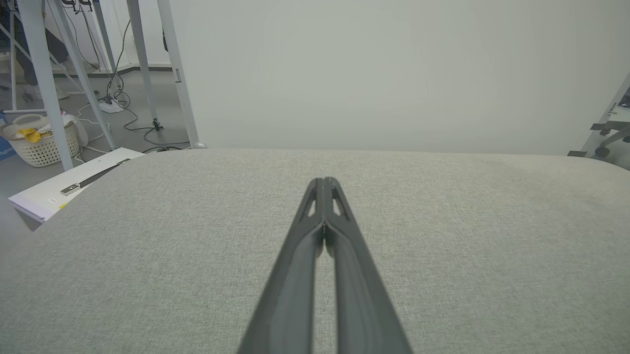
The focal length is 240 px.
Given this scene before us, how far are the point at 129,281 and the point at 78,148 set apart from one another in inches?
47.30

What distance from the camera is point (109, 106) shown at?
4.736 ft

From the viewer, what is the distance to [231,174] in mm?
352

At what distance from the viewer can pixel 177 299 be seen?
0.197 meters

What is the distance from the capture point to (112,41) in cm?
194.0

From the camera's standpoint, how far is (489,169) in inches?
15.87

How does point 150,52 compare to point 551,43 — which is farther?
point 150,52

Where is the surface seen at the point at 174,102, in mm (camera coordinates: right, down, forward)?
(-960, -467, 1637)

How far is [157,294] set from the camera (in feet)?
0.654

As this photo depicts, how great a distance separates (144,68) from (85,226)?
1.213m

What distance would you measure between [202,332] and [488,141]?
760 millimetres

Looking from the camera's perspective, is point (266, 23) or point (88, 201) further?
point (266, 23)

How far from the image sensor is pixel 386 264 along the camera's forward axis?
23.0 cm

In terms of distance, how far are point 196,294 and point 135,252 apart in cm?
8.8

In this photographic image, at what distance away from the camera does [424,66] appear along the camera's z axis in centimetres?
55.1

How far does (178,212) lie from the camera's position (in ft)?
0.926

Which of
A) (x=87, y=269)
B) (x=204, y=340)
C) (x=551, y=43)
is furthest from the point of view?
(x=551, y=43)

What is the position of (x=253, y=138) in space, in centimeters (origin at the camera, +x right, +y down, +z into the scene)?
(-16.7, -8.7, 66.8)

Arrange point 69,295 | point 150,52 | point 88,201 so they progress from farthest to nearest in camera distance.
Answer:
1. point 150,52
2. point 88,201
3. point 69,295

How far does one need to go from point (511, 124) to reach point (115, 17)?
2857mm

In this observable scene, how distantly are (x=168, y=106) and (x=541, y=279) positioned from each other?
1857 mm

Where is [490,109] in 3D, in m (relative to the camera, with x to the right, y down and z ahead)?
(0.450, -0.153, 0.598)
